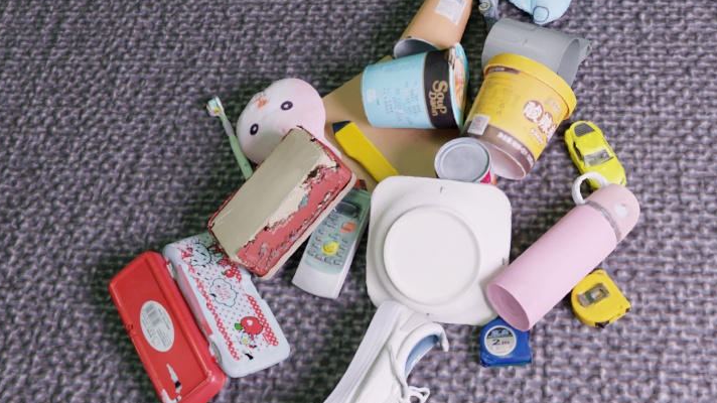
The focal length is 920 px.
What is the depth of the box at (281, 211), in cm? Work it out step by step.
Edge pixels: (331, 148), (229, 259)
Physical span ≈ 17.4 cm
Span in the image = √((331 − 229)² + (259 − 148)²) = 151 px
Depth = focal length × physical span ÷ span in the image = 920 × 17.4 ÷ 151 = 106.0 cm
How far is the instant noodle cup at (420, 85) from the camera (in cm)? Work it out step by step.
Edge pixels: (360, 85), (466, 85)
Physical span ≈ 13.2 cm
Span in the image = 466 − 360 = 106 px
Depth = focal length × physical span ÷ span in the image = 920 × 13.2 ÷ 106 = 114.6 cm
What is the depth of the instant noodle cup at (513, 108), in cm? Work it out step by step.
Edge pixels: (563, 80), (494, 174)
Physical span ≈ 14.0 cm
Span in the image = √((563 − 494)² + (174 − 80)²) = 117 px
Depth = focal length × physical span ÷ span in the image = 920 × 14.0 ÷ 117 = 110.1 cm
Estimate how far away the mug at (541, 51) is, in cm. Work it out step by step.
Edge pixels: (485, 40), (582, 61)
Physical span ≈ 12.8 cm
Span in the image = √((582 − 485)² + (61 − 40)²) = 99 px
Depth = focal length × physical span ÷ span in the image = 920 × 12.8 ÷ 99 = 118.9 cm
